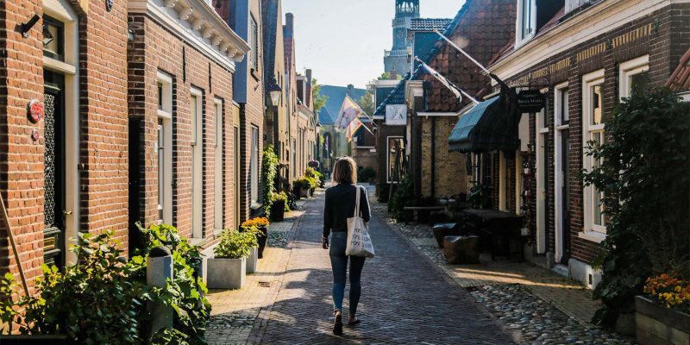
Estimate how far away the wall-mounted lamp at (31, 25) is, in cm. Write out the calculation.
Edge pixels: (38, 14), (22, 36)
Real span ≈ 20.1 cm
Span in pixels = √((38 - 22)² + (36 - 14)²) = 27 px
Focal length ≈ 740 px
Distance = focal length · real span / span in pixels = 740 · 20.1 / 27 = 550.9 cm
